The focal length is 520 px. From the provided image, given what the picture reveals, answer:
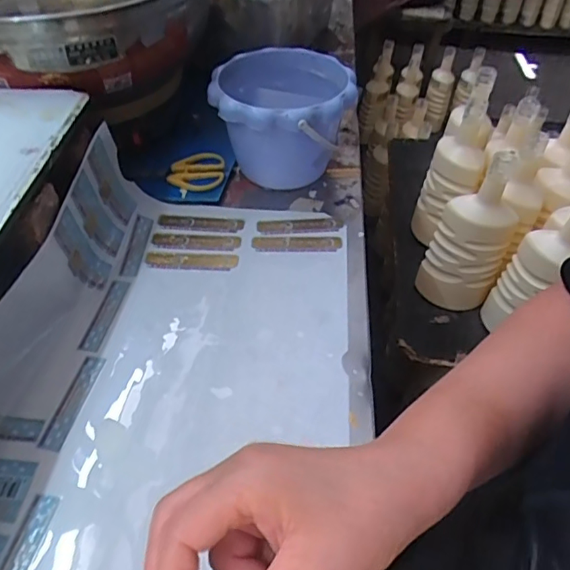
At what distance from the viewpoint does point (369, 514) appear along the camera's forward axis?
0.722 ft

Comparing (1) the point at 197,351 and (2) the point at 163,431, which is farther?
(1) the point at 197,351

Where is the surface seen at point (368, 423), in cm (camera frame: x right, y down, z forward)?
(6.5, 10.8, 40.7)

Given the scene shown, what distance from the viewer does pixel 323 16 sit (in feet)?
2.75

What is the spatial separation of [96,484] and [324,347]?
8.15 inches

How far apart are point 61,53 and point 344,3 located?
0.72 m

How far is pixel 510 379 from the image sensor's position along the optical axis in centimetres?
29.7

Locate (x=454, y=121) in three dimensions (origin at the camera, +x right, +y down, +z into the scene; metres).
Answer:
(0.293, -0.282, 0.900)

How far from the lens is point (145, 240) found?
0.55 meters

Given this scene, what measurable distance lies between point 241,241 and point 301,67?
225 mm

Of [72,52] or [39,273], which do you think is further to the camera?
[72,52]

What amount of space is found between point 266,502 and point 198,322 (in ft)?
0.85

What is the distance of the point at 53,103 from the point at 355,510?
0.43 meters

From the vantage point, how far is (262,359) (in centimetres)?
44.4

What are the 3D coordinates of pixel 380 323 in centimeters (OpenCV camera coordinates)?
(19.6, 7.9, 106.8)

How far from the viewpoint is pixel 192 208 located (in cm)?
58.0

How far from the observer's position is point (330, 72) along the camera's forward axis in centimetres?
58.5

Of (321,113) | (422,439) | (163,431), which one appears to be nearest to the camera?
(422,439)

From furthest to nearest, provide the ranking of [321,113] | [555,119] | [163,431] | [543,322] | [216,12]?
[555,119]
[216,12]
[321,113]
[163,431]
[543,322]

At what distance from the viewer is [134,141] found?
1.980 feet

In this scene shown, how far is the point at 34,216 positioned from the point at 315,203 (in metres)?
0.30

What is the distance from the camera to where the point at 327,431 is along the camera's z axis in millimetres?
400

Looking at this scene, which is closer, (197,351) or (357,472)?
(357,472)
